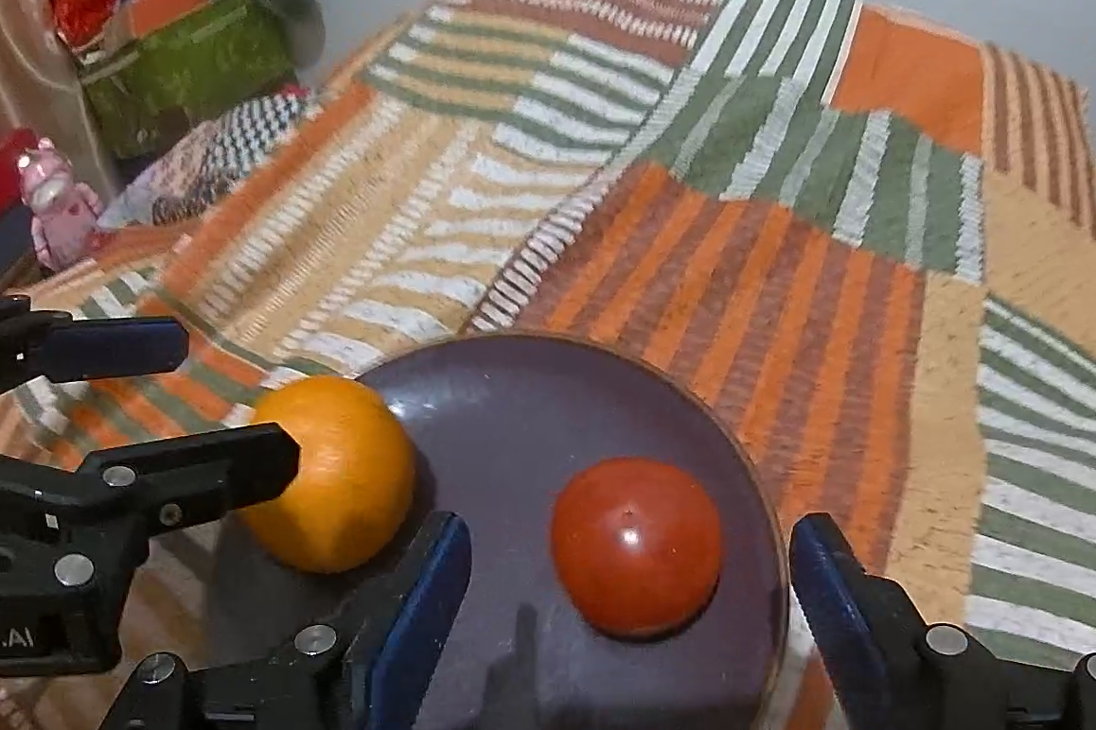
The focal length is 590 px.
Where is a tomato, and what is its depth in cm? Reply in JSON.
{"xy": [635, 549], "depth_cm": 14.3}
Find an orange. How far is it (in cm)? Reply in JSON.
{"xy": [332, 474], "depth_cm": 15.6}
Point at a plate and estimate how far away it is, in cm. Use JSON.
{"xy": [540, 408], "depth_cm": 21.0}
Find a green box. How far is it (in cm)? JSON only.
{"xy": [190, 58], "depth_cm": 90.2}
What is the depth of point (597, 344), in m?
0.217
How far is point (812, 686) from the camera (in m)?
0.154
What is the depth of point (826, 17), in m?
0.389
